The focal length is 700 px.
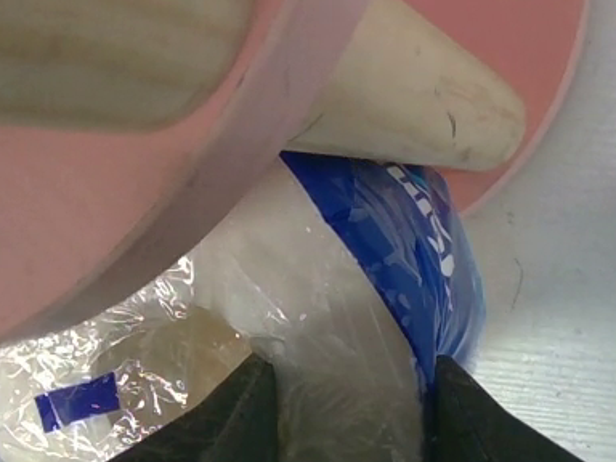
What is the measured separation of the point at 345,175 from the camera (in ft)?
0.433

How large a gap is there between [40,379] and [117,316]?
0.022m

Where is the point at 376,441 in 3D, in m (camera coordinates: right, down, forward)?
(0.013, 0.039, 0.124)

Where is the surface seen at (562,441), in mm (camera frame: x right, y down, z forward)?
(92, 77, 242)

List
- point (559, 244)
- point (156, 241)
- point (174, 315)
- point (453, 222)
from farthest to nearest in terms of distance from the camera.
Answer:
1. point (559, 244)
2. point (453, 222)
3. point (174, 315)
4. point (156, 241)

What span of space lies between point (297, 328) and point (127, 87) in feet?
0.237

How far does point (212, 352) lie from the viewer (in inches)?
5.25

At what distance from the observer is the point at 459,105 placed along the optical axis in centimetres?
14.6

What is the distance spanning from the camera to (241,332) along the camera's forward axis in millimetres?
131

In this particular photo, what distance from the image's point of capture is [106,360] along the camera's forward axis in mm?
139

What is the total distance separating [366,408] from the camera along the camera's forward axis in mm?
125

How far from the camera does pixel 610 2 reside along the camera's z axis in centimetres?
22.6

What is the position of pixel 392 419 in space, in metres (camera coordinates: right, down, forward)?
(0.015, 0.034, 0.124)

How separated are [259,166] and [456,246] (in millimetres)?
87

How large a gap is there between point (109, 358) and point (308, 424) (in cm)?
4.2

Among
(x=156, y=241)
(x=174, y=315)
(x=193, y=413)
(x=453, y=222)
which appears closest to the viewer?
(x=156, y=241)

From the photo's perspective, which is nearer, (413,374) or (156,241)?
(156,241)

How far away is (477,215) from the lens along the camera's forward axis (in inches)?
9.88

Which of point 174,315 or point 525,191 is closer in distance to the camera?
point 174,315

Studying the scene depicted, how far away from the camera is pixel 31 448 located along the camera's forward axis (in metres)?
0.144
